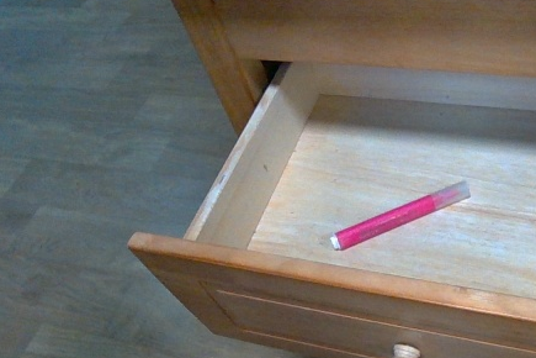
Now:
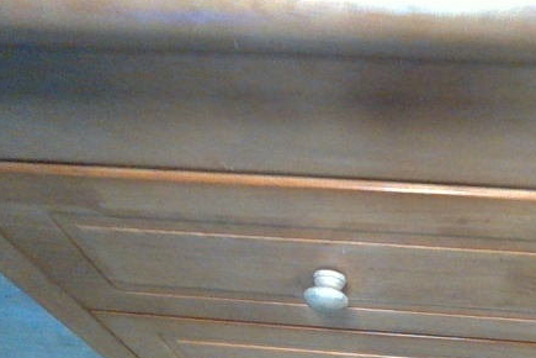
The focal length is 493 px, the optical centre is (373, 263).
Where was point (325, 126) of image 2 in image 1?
[468, 39]
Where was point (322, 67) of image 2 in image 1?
[472, 2]
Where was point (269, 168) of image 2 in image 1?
[430, 67]
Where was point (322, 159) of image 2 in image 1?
[463, 61]
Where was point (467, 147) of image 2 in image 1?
out of view
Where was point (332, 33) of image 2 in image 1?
out of view
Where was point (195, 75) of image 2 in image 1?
[402, 8]
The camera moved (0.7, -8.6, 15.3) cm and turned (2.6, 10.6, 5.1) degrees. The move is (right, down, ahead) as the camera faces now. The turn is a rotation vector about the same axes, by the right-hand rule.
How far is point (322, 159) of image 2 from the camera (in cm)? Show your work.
In image 1: (463, 61)
Lens distortion: small
Without the rotation = (463, 61) rotated by (-2.6, -10.6, -5.1) degrees = (353, 86)
Disparity in y = 86 - 159 = -73 px
Pixels from centre = 86 - 263 = -177 px
Depth = (focal length · move down - pixels from centre · move ahead) / disparity = (493 · (-8.6) - (-177) · 15.3) / (-73) = (-4239.8 - (-2708.1)) / (-73) = -1531.7 / (-73) = 21.0 cm
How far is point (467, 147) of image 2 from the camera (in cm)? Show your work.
In image 1: out of view, so can't triangulate
Depth by eye ≈ 18.8 cm
